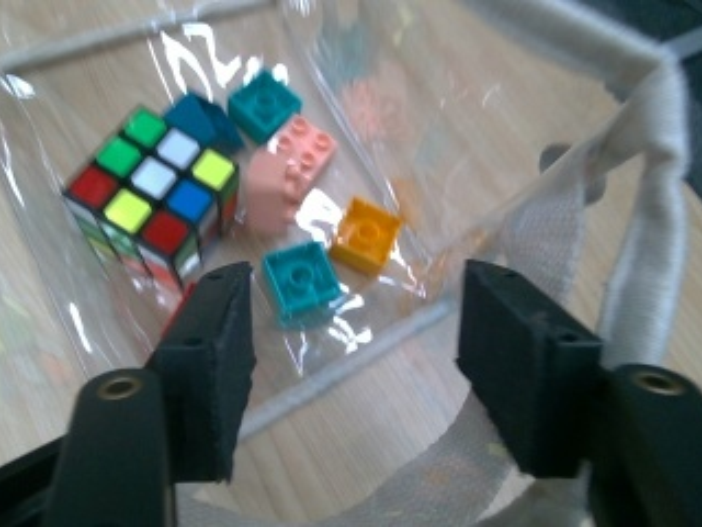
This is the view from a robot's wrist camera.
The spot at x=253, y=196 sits 256 millimeters from the camera.
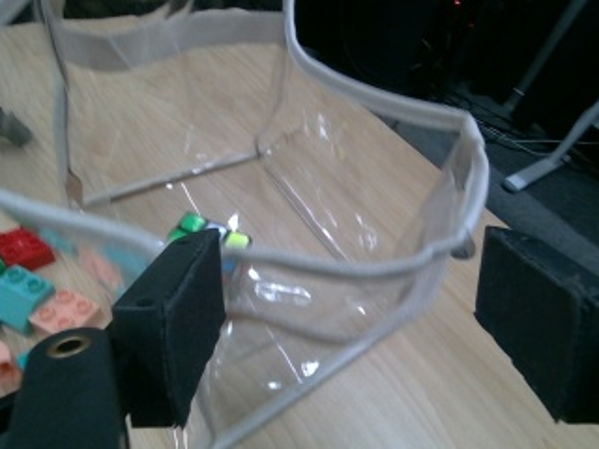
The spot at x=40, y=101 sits 448 millimeters from the camera.
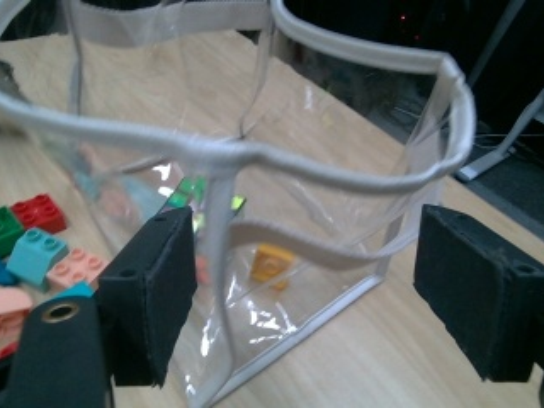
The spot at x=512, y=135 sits 1761 millimeters from the camera.
